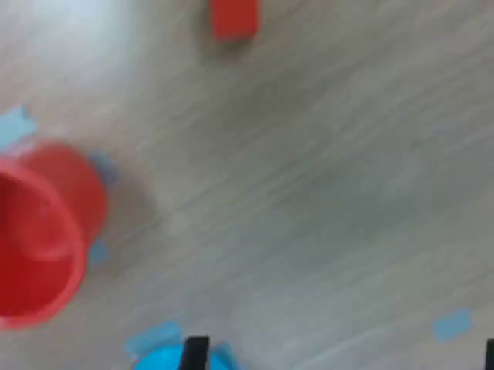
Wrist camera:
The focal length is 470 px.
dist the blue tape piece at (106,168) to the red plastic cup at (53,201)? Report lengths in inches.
Roughly 3.0 inches in a straight line.

